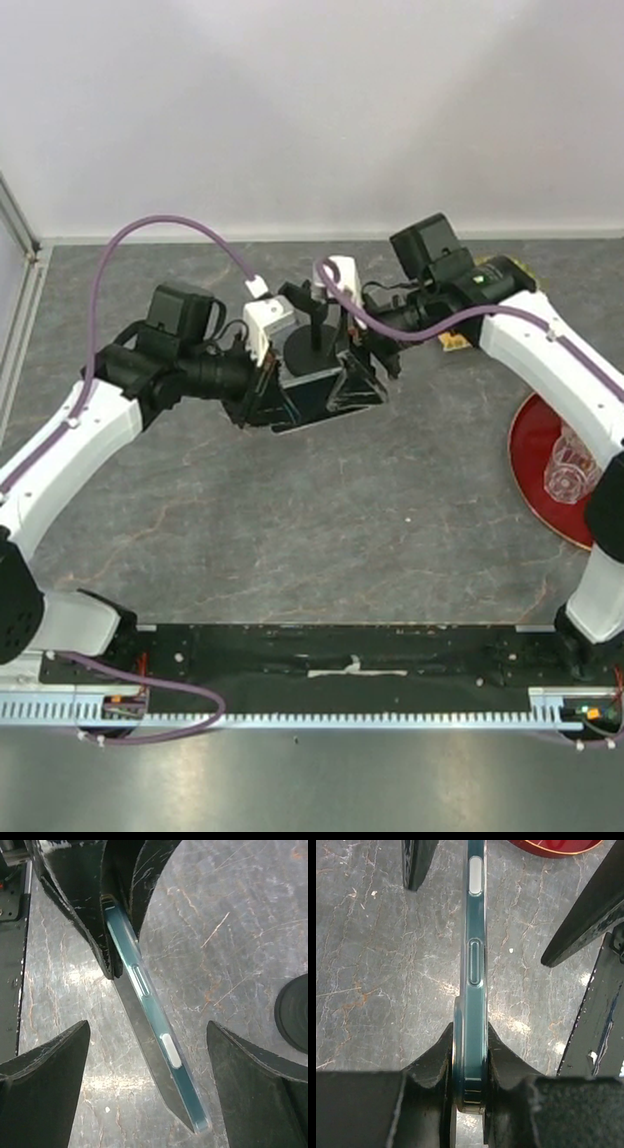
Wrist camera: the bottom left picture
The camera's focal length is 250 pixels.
Prompt: Is the black phone stand at pixel (x=306, y=1019) positioned less than 20 cm from the arm's fingertips? Answer yes or no.
Response: No

